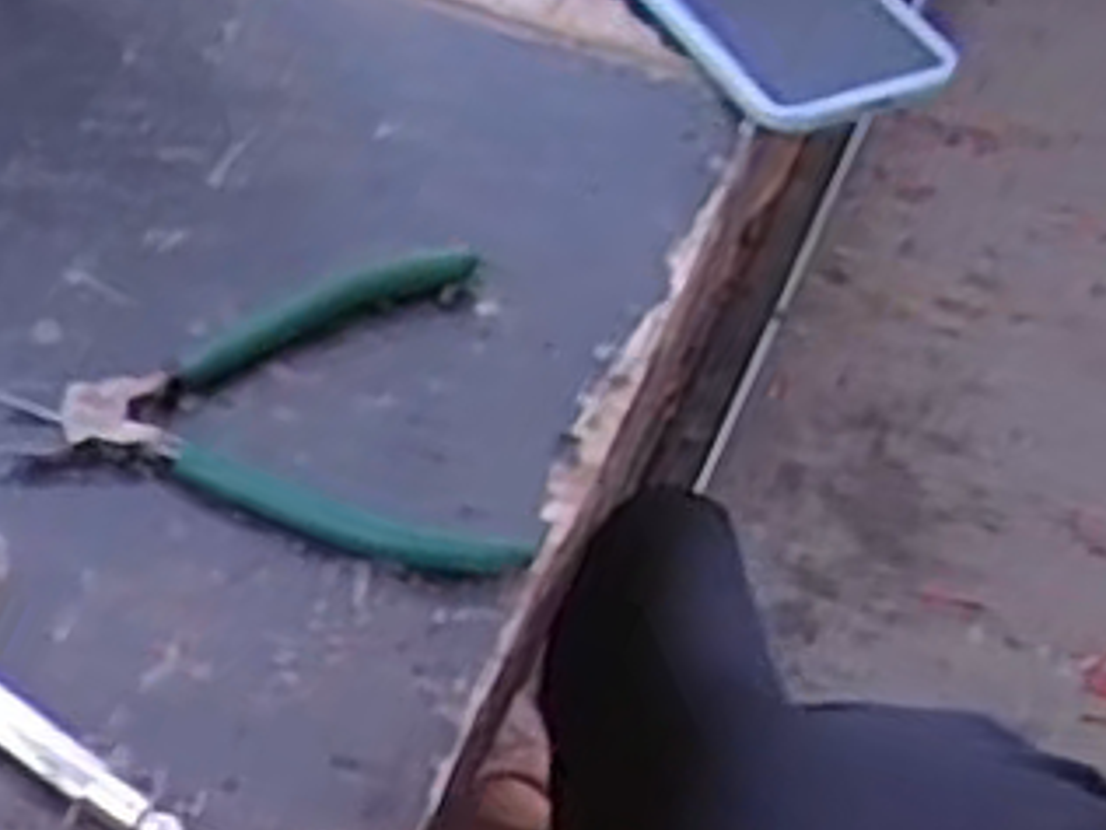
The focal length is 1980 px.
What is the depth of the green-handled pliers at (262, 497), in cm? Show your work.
Opposite edges: (1, 398), (533, 553)
Physical size across the line of sight ≈ 16.4 cm
Size in pixels = √((533 - 1)² + (553 - 398)²) = 554 px
Depth = focal length × physical size / size in pixels = 1980 × 16.4 / 554 = 58.6 cm
